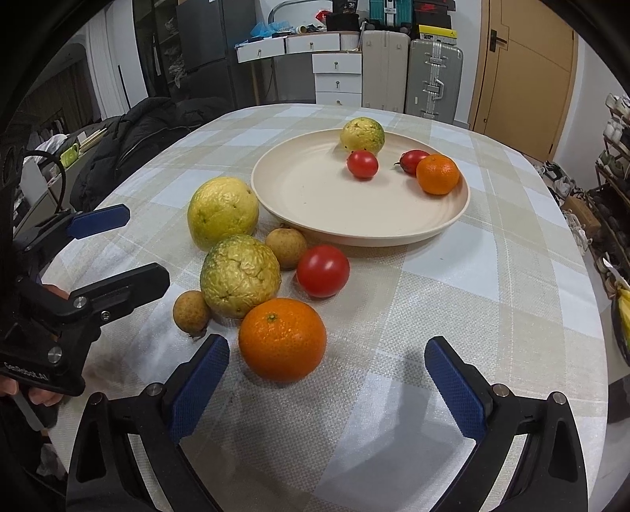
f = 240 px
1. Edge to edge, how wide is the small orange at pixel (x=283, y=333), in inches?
1.6 in
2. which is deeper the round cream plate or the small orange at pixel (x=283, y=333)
The round cream plate
